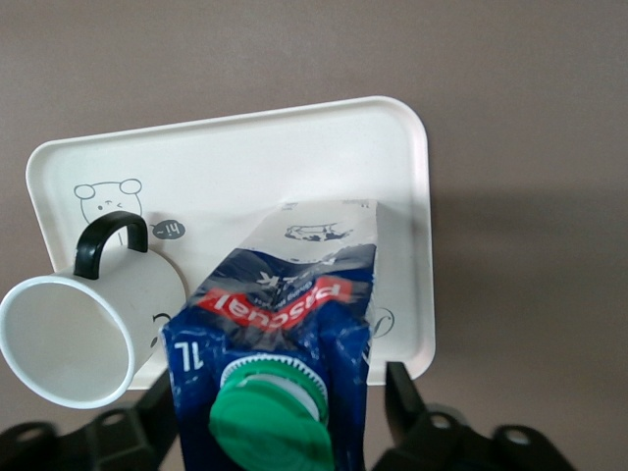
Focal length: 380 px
Operator: In the camera view, which way is the cup from the tray at pixel <206, 179>: left or right?
Robot: Left.
Operator: Which horizontal direction in the frame leads the cup to the green cap at pixel <269, 409>?
Robot: Right.
Operator: Moving 30 centimeters along the pointing direction, do the gripper's fingertips undershoot the tray at pixel <206, 179>?
Robot: No.
Operator: Will the fingertips stop short of the cup if the gripper is pushed forward 6 centimeters?
Robot: Yes.
